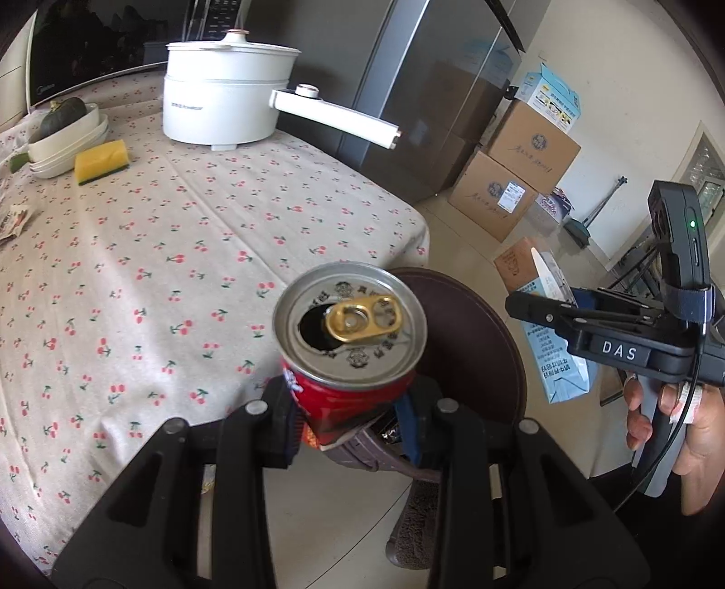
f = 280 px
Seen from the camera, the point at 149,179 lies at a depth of 28 cm.
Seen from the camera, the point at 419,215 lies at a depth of 40 cm.
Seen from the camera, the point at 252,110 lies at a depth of 35 cm.
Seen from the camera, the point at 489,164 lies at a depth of 98 cm.
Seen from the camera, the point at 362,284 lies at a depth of 9 cm.
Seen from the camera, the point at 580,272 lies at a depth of 139 cm.
